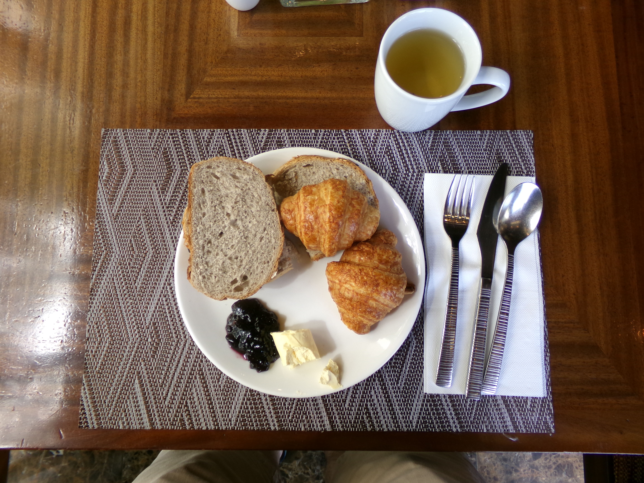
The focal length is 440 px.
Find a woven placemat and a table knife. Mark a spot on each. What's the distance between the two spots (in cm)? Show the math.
Woven placemat: at (160, 339), depth ≈ 44.3 cm
Table knife: at (487, 275), depth ≈ 43.1 cm
Difference across the image ≈ 33.0 cm
Depth difference = 44.3 − 43.1 = 1.2 cm
Total distance = √(difference across the image² + depth difference²) = √(33.0² + 1.2²) = 33.0 cm
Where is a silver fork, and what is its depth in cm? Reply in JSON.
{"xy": [455, 234], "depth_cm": 43.9}
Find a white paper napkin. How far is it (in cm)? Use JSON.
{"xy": [522, 297], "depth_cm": 43.4}
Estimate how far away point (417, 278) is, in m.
0.418
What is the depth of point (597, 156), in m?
0.468
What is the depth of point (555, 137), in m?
0.471
